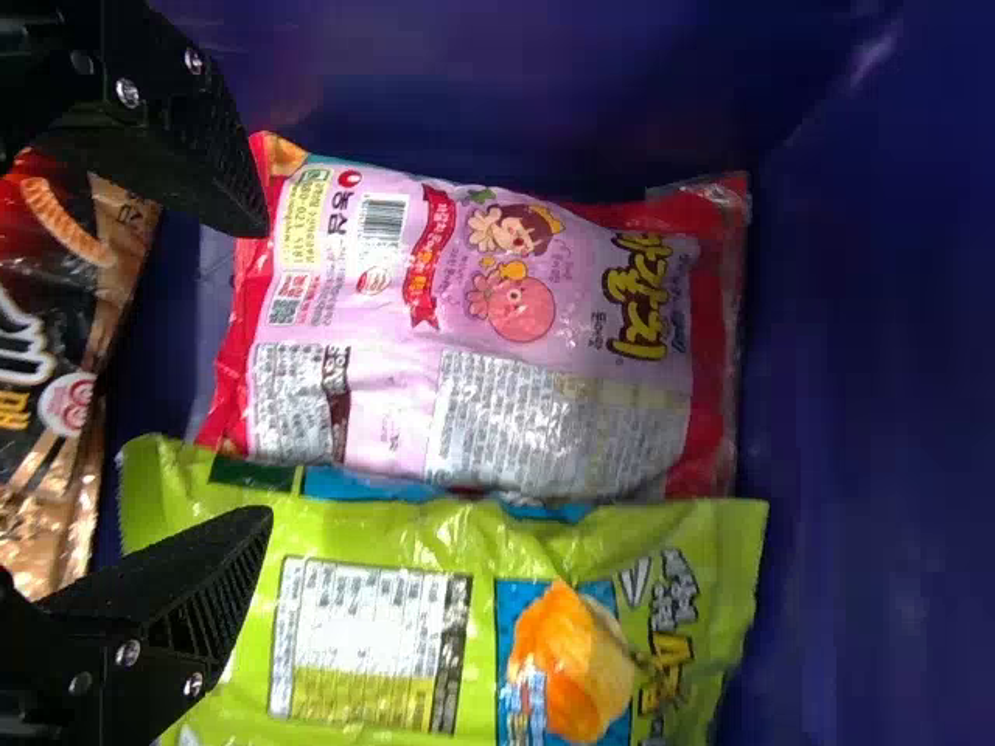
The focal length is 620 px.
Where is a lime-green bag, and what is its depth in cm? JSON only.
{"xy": [530, 544], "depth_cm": 21.1}
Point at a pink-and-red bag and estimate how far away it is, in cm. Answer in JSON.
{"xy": [512, 350], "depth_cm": 23.9}
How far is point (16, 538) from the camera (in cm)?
24.8
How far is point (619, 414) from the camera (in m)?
0.242
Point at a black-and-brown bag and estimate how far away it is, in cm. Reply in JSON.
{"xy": [47, 311], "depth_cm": 25.1}
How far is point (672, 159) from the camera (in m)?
0.280
